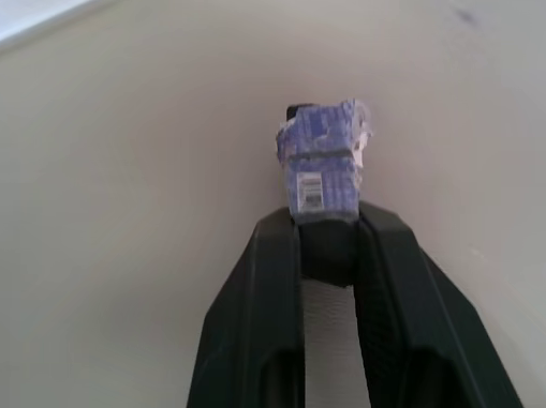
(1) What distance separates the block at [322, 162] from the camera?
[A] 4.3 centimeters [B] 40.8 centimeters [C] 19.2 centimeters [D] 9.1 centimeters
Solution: [D]
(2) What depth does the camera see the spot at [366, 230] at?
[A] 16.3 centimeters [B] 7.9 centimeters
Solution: [B]
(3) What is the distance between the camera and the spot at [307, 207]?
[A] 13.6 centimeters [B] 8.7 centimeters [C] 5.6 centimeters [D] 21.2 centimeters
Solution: [B]
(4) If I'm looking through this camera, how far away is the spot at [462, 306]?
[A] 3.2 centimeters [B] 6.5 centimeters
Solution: [B]
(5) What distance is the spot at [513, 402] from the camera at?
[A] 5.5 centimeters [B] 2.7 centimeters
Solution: [A]
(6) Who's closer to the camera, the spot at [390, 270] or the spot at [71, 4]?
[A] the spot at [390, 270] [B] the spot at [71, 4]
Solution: [A]
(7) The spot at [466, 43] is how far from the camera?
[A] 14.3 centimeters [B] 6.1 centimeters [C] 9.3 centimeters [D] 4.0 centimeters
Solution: [A]
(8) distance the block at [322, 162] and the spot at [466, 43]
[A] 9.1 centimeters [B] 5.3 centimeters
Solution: [A]
